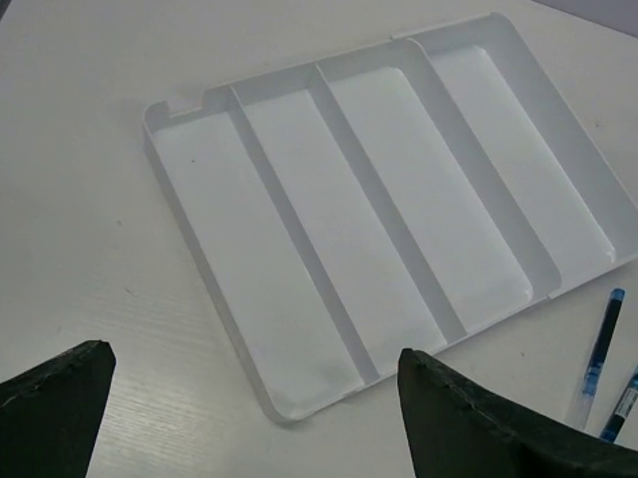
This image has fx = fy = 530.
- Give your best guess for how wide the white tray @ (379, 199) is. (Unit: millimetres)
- I'd estimate 270 mm.
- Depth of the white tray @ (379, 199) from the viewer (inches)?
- Roughly 17.8 in.
